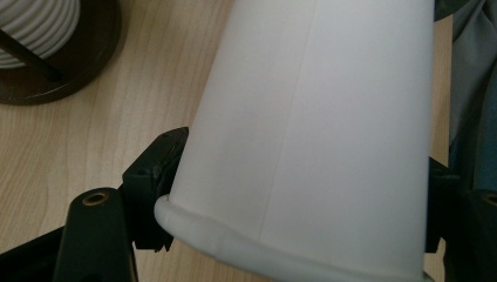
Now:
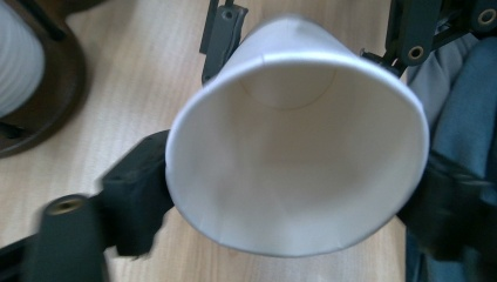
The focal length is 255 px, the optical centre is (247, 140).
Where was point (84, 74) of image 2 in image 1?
[120, 21]
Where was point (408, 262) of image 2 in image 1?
hidden
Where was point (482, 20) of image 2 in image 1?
moved
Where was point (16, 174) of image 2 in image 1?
[58, 119]
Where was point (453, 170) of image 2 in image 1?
on the gripper
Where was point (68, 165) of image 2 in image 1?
[106, 112]
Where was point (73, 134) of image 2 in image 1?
[110, 82]
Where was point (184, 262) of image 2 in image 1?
hidden
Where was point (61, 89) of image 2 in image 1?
[99, 34]
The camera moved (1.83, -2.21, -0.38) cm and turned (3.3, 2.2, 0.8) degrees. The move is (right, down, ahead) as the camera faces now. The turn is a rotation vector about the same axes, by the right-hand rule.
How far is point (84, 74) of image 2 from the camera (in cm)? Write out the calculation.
In image 1: (120, 21)
Lens distortion: small
With the camera's turn undone = (120, 21) rotated by (-3.3, -2.2, -0.8) degrees = (109, 38)
Disparity in y = 38 - 74 = -36 px
Pixels from centre = 38 - 140 = -102 px
Depth = (focal length * move down - pixels from centre * move ahead) / disparity = (255 * (-2.21) - (-102) * (-0.38)) / (-36) = (-563.55 - 38.76) / (-36) = -602.31 / (-36) = 16.7 cm
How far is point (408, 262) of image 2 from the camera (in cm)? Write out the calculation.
In image 1: hidden, so can't triangulate
Depth ~ 18.3 cm
